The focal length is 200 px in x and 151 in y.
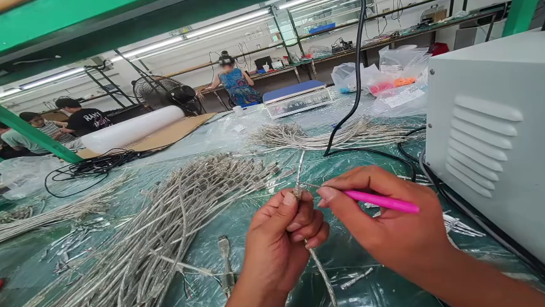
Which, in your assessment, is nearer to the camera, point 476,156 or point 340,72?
point 476,156

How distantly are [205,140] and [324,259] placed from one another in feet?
2.511

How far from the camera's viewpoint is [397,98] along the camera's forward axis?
0.611 metres

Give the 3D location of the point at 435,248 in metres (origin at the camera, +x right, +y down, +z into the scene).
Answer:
(0.110, 0.085, 0.127)

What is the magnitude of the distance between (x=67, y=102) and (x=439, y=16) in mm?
5521

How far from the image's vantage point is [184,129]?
1.177 metres

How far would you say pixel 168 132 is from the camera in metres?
1.185

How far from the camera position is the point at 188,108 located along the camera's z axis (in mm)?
1630

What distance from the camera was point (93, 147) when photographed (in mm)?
1114

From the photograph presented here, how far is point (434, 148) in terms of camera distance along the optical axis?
286mm

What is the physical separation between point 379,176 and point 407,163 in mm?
307

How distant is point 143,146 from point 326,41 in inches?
123.43

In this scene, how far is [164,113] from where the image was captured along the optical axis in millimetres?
1334

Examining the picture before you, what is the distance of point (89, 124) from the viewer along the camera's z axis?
11.285ft

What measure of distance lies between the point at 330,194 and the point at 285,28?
367.0cm

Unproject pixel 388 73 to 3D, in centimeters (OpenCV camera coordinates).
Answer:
(49.3, -45.2, 78.4)

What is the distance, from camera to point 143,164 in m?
0.895

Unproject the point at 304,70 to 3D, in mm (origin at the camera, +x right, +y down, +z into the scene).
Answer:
(549, -1889, 3317)

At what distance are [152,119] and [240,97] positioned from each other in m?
1.576
